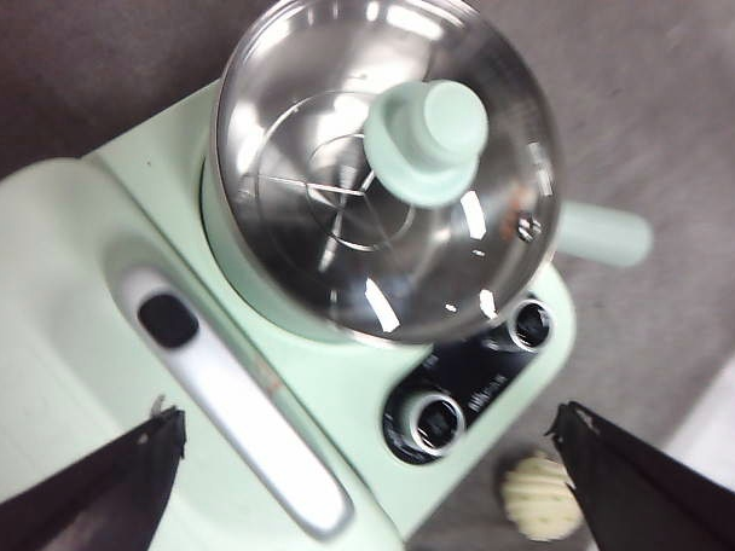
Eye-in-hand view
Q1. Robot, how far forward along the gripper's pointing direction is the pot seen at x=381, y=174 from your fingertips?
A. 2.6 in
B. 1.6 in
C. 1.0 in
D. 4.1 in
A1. D.

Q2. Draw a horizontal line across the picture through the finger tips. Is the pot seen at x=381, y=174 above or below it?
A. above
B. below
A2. A.

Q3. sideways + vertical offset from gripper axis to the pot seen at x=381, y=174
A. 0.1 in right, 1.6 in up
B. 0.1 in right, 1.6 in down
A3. A.

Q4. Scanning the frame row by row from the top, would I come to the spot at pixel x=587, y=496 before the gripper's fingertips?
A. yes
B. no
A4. B.

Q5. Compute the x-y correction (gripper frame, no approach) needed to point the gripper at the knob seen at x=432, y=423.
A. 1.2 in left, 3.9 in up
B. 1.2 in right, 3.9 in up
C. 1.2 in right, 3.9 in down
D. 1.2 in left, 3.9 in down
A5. C.

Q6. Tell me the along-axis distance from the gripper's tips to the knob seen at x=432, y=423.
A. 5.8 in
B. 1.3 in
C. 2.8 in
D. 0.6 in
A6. A.

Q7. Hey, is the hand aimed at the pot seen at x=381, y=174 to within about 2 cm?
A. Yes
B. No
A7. B.

